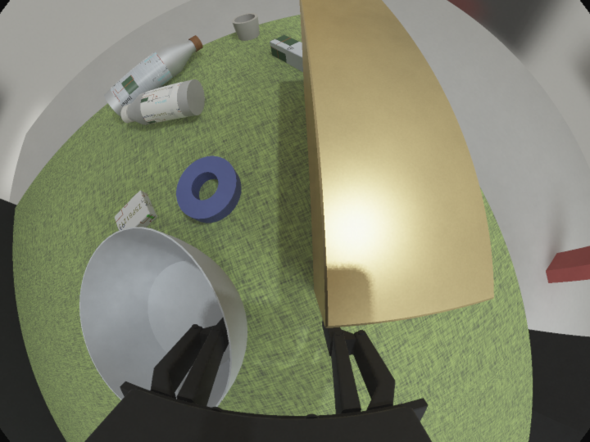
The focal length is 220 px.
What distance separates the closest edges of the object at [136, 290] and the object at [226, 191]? 1.3 in
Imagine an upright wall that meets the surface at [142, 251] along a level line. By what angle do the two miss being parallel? 11 deg
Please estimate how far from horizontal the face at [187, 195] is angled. 1 deg
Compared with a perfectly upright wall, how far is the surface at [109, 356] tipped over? 3 deg
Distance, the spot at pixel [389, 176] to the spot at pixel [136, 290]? 10.2 in
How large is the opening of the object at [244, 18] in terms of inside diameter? 1.5 in
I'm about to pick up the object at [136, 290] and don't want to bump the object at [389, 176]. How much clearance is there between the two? 2.2 in
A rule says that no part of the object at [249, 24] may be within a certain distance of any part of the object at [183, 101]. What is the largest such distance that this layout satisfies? 6.0 in
